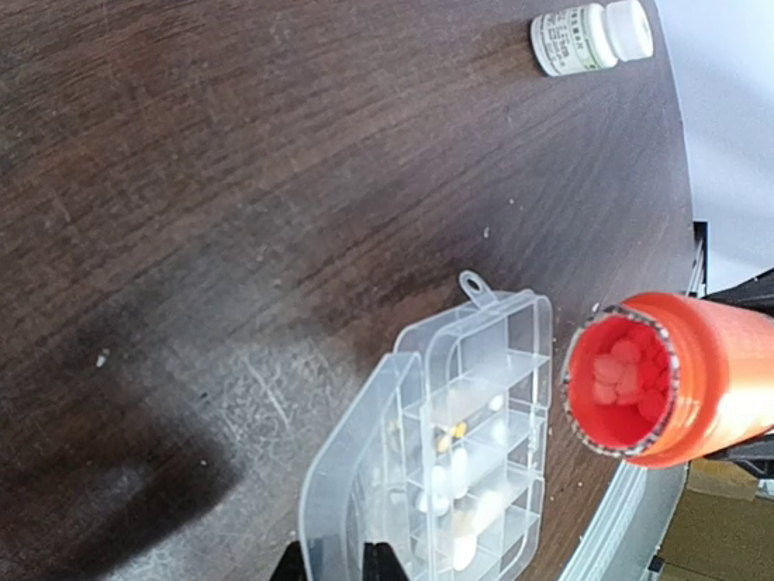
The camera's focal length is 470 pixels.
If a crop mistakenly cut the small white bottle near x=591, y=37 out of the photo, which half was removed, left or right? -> right
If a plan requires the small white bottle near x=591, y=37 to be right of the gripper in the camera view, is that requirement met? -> yes
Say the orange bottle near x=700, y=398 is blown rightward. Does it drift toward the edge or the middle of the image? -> the edge
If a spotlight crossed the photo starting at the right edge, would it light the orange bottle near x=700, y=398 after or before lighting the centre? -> before
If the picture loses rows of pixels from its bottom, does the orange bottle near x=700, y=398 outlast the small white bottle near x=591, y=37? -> no
